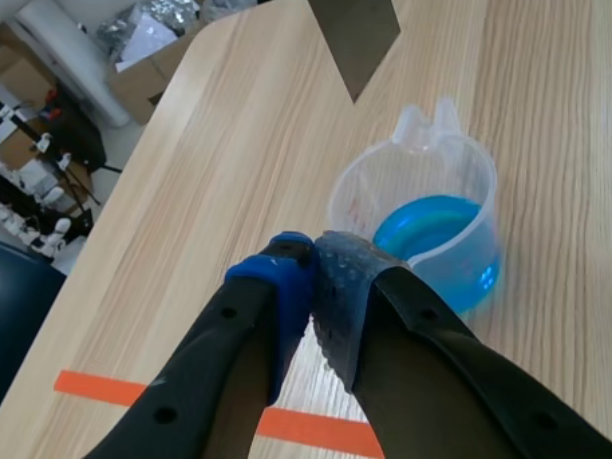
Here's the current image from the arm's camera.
Q1. Camera-wise, point (55, 253) or point (229, 363), which is closer?
A1. Point (229, 363), I think.

Q2. Estimate how far from the lens point (141, 115) is.
A2. 91.6 inches or so.

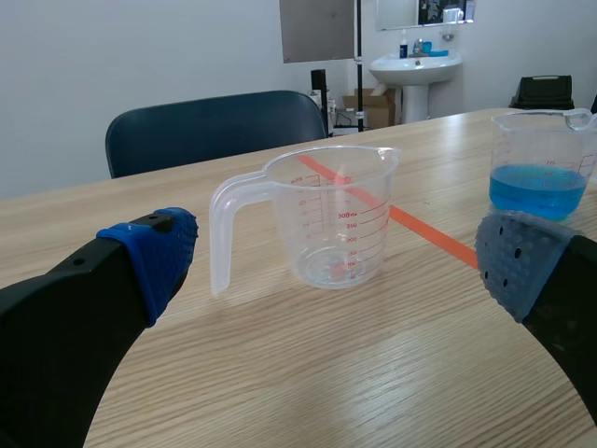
Q3. Camera-wise, point (164, 386) or point (286, 71), which is closer?
A3. Point (164, 386), I think.

Q4. Estimate how far from the lens point (493, 200) is.
A4. 14.0 inches or so.

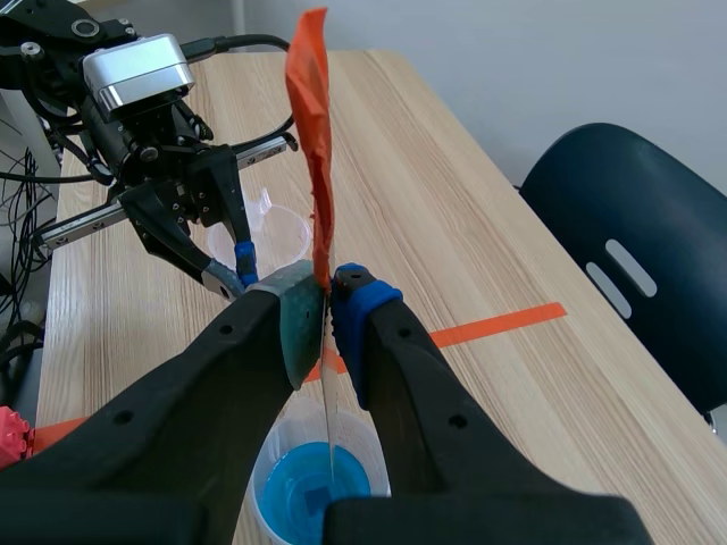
Q5. Camera-wise, point (222, 21) or point (502, 382), which is closer?
A5. Point (502, 382), I think.

Q6. Estimate how far from the lens point (70, 65) is.
A6. 10.0 inches or so.

